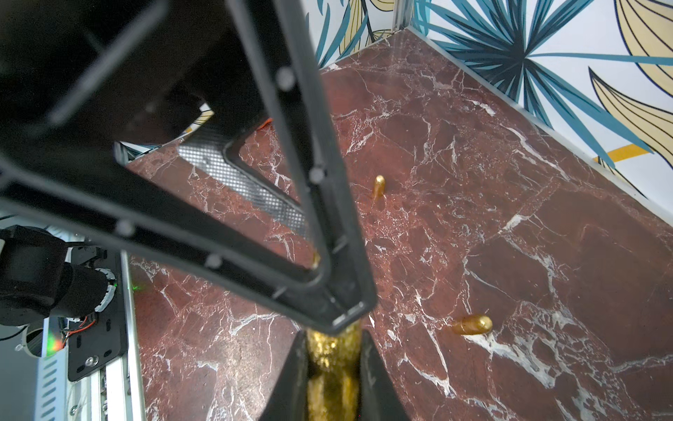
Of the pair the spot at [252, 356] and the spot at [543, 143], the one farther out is the spot at [543, 143].
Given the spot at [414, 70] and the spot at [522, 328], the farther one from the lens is the spot at [414, 70].
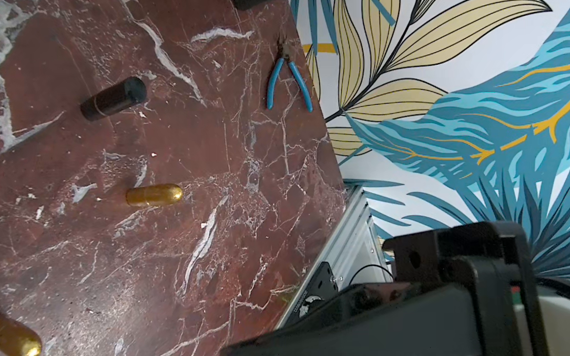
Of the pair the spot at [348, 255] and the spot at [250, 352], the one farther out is the spot at [348, 255].
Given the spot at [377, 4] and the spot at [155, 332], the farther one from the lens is the spot at [377, 4].
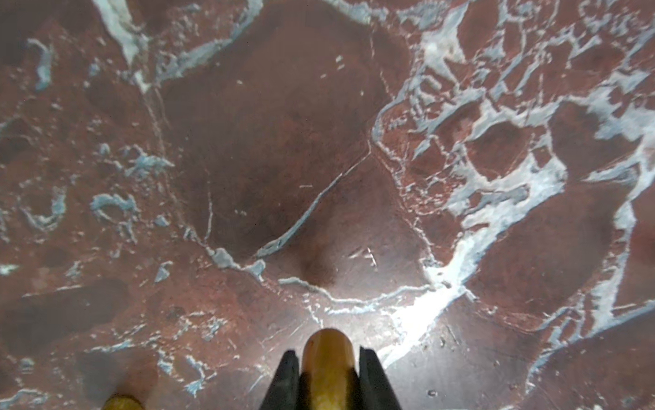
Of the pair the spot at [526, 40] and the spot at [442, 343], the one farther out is the spot at [442, 343].
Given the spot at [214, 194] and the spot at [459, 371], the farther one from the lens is the spot at [459, 371].
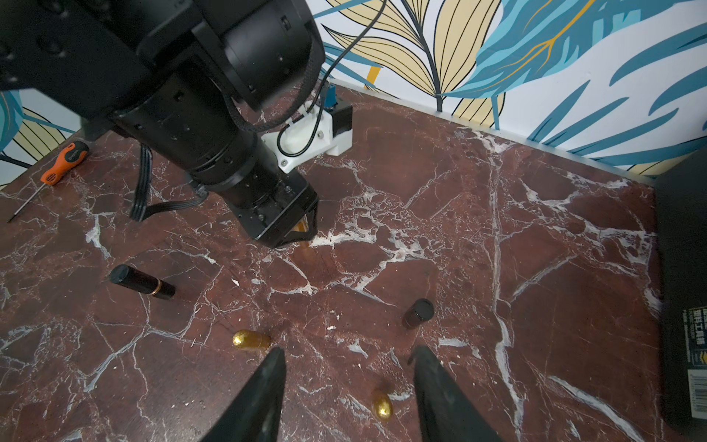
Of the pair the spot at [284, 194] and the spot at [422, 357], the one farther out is the spot at [284, 194].
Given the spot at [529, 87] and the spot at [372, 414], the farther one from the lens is the spot at [529, 87].
